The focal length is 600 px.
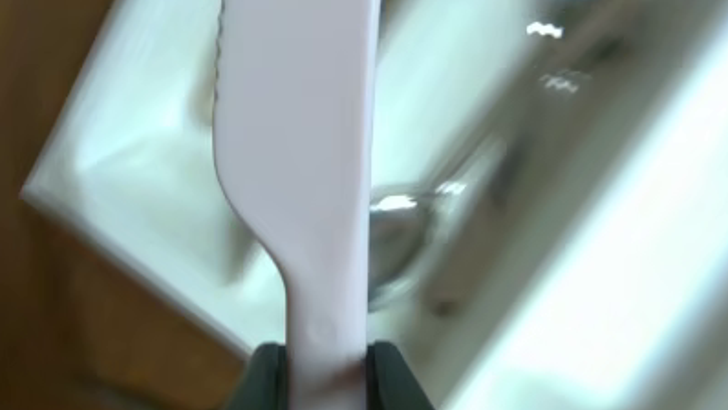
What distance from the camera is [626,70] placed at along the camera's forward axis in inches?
10.20

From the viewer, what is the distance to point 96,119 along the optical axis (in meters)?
0.265

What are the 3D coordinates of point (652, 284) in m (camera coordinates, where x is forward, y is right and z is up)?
(0.270, 0.126, -0.034)

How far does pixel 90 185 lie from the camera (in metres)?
0.266

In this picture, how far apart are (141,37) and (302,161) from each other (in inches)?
8.26

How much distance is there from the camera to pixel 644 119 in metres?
0.260

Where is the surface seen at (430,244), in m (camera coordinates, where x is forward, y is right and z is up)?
(0.287, 0.031, -0.018)

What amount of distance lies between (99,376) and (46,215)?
9.8cm

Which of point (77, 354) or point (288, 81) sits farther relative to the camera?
point (77, 354)

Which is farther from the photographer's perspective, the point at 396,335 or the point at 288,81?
the point at 396,335

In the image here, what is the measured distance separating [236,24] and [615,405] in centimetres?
26.5

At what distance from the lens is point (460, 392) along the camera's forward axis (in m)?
0.245

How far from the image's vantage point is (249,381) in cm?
7.9

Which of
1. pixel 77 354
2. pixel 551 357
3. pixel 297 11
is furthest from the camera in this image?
pixel 77 354

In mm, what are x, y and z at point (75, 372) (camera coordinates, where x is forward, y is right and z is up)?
(343, -168, -97)

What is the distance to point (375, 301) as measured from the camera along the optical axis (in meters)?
0.294

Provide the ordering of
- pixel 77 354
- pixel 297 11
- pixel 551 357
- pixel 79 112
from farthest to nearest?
pixel 77 354 > pixel 551 357 > pixel 79 112 > pixel 297 11

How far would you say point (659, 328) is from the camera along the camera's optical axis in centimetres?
27.1

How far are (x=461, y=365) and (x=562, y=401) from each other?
0.064 metres

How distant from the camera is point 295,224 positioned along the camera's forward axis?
87mm

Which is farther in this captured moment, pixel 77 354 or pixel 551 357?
pixel 77 354

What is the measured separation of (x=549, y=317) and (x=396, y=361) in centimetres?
21.2

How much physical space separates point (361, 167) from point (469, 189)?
7.94 inches
